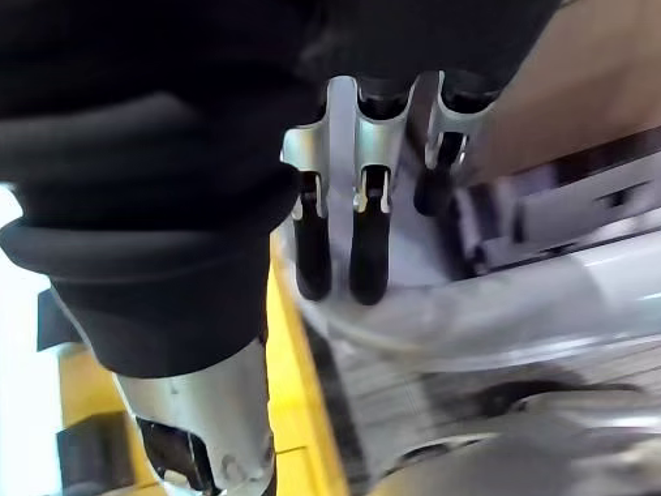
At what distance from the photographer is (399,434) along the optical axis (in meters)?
0.61

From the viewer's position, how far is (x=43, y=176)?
4.7 centimetres

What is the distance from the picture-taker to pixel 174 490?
84 mm

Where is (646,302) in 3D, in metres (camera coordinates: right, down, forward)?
(0.065, 0.011, 0.085)

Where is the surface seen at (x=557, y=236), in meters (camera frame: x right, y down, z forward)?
(0.062, -0.003, 0.114)

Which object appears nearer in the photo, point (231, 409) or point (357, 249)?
point (231, 409)

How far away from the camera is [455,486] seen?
10.7 centimetres

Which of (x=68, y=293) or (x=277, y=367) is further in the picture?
(x=277, y=367)

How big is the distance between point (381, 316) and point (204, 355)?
8.0 centimetres

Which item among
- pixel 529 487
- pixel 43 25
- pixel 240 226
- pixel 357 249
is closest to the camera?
pixel 43 25

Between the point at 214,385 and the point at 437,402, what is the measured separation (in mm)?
603

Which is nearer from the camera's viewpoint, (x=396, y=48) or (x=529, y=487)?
(x=396, y=48)

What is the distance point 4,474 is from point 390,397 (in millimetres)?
675

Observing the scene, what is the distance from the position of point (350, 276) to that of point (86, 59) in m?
0.11

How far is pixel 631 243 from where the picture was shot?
8.7 centimetres

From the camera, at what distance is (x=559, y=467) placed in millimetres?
113

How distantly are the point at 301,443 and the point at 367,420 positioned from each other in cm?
21.2

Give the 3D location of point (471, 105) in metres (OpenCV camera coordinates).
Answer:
(0.033, -0.033, 0.098)

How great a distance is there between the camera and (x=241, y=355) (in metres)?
0.07

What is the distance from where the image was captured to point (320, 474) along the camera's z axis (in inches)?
17.81

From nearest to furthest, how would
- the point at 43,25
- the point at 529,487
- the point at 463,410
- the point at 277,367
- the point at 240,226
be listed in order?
the point at 43,25 < the point at 240,226 < the point at 529,487 < the point at 277,367 < the point at 463,410

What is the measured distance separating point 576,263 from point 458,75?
0.05 meters

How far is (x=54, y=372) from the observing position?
0.63 metres
